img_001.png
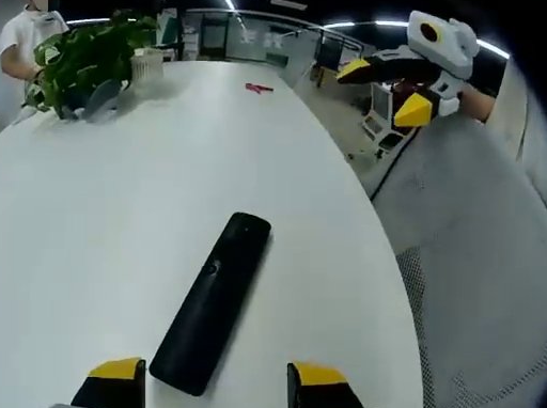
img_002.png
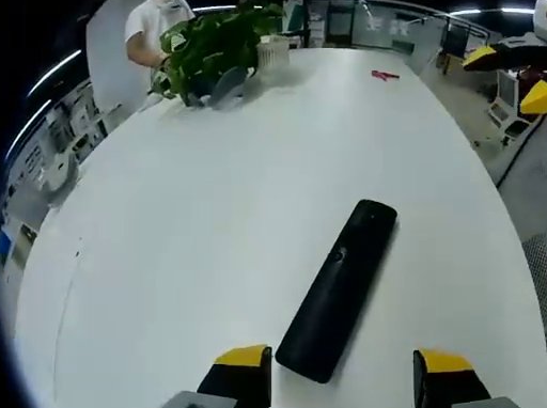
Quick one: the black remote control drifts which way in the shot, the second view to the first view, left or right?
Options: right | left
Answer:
left
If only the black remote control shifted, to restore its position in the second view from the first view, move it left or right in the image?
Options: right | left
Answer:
right
